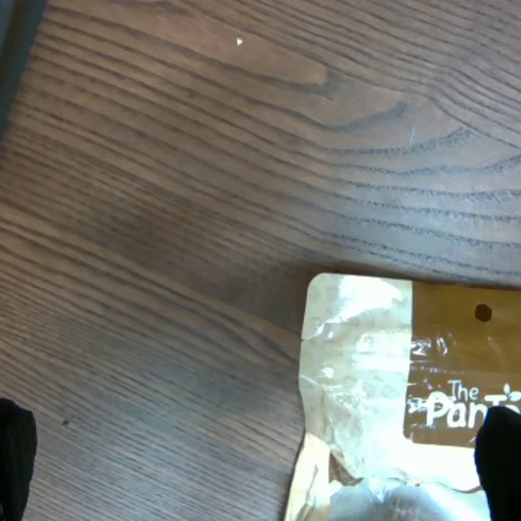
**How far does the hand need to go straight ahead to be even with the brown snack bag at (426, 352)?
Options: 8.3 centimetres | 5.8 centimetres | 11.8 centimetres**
8.3 centimetres

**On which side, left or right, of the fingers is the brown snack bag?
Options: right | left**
right

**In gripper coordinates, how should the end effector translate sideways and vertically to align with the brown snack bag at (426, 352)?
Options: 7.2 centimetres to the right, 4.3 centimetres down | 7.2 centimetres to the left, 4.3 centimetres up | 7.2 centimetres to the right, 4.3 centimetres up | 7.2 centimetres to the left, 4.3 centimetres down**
7.2 centimetres to the right, 4.3 centimetres down

